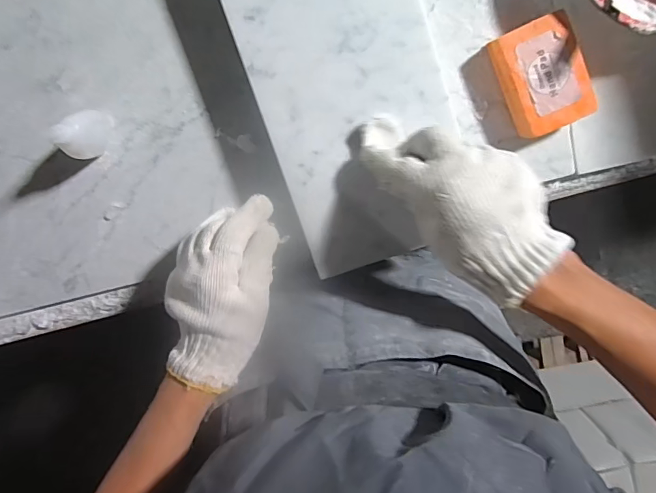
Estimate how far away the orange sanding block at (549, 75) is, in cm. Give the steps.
Endpoints: (523, 24), (562, 128)
Actual size ≈ 9.8 cm
Apparent size = √((562 − 523)² + (128 − 24)²) = 111 px
Focal length ≈ 430 px
Distance = focal length × actual size ÷ apparent size = 430 × 9.8 ÷ 111 = 38.0 cm
